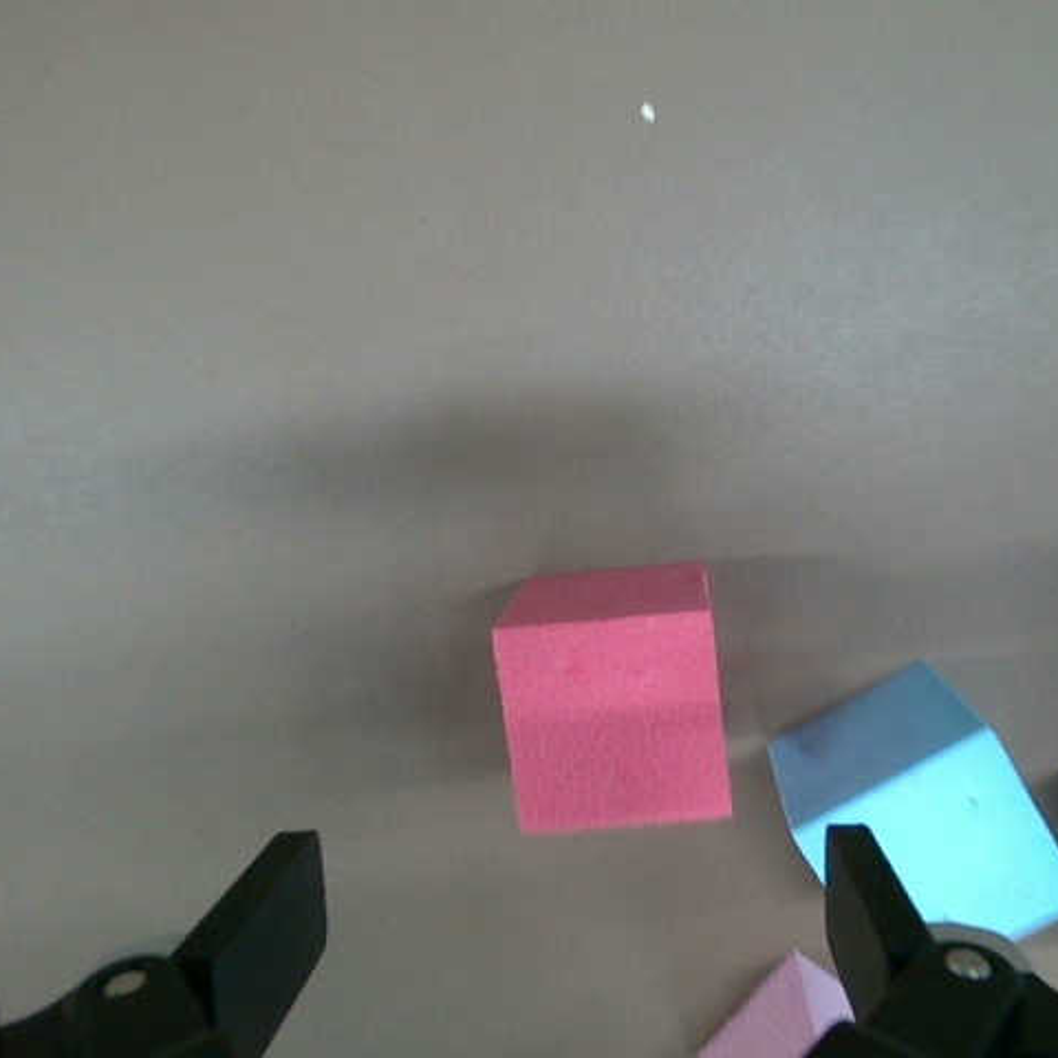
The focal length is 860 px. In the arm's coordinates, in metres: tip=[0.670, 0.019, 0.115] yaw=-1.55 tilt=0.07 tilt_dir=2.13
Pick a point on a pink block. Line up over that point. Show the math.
Pink block: at (605, 655)
Spot straight below the gripper: (604, 716)
Gap right in the picture ≈ 0.001 m
Gap up in the picture ≈ 0.017 m
Picture right, in the arm's axes = (cos(yaw), sin(yaw)) = (cos(-1.55), sin(-1.55)) = (0.021, -1.000)
Picture up, in the arm's axes = (-sin(yaw), cos(yaw)) = (1.000, 0.021)
Move = gap right × picture right + gap up × picture up = 0.001 × (0.021, -1.000) + 0.017 × (1.000, 0.021) = (0.017, -0.001) m
New position = tip + move = (0.670, 0.019) + (0.017, -0.001) = (0.687, 0.018) m
Distance to move = √(0.017² + (-0.001)²) = 0.017 m
Already lined up (within 0.02 m)? 0.017 < 0.02, so yes
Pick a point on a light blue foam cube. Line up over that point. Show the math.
Light blue foam cube: at (902, 761)
Spot straight below the gripper: (604, 716)
Gap right in the picture ≈ 0.083 m
Gap up in the picture ≈ -0.016 m
Picture right, in the arm's axes = (cos(yaw), sin(yaw)) = (cos(-1.55), sin(-1.55)) = (0.021, -1.000)
Picture up, in the arm's axes = (-sin(yaw), cos(yaw)) = (1.000, 0.021)
Move = gap right × picture right + gap up × picture up = 0.083 × (0.021, -1.000) + (-0.016) × (1.000, 0.021) = (-0.014, -0.083) m
New position = tip + move = (0.670, 0.019) + (-0.014, -0.083) = (0.656, -0.064) m
Distance to move = √((-0.014)² + (-0.083)²) = 0.084 m
Already lined up (within 0.02 m)? 0.084 ≥ 0.02, so no
